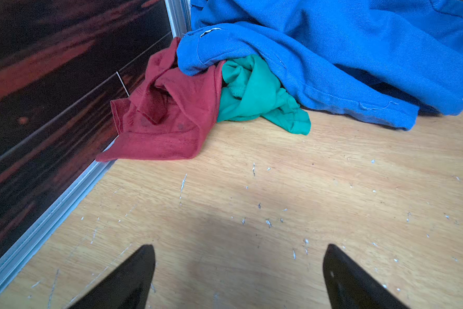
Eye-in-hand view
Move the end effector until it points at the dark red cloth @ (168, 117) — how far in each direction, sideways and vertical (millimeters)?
Left 89 mm and up 14 mm.
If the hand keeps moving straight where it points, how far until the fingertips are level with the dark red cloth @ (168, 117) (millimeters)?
About 192 mm.
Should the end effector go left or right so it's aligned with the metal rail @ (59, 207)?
Left.
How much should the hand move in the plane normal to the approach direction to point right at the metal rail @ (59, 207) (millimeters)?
Left 207 mm and down 64 mm.
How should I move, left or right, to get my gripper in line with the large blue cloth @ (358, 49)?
Right.
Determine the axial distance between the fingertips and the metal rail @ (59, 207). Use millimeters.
About 103 mm.
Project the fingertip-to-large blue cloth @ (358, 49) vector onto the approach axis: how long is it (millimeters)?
About 179 mm.
